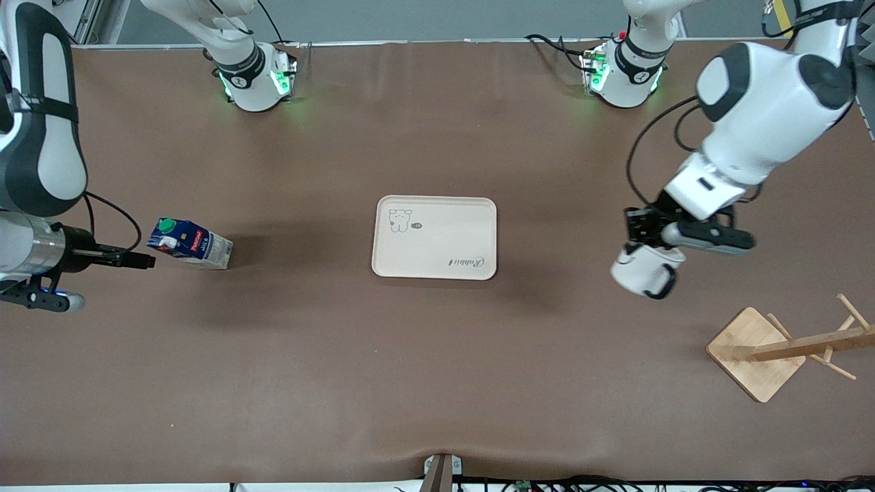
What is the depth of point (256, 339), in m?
1.059
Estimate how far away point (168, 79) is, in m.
1.332
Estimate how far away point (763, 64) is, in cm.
51.9
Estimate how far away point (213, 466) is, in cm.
96.5
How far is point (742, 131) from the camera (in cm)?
52.1
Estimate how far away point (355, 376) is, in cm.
102.5
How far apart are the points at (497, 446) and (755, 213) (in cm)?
87.0
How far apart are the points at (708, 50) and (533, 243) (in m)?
0.826
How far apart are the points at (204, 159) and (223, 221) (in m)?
0.201
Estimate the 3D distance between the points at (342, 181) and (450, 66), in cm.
47.1
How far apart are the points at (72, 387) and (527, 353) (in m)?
1.038
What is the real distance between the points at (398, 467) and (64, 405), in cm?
76.7
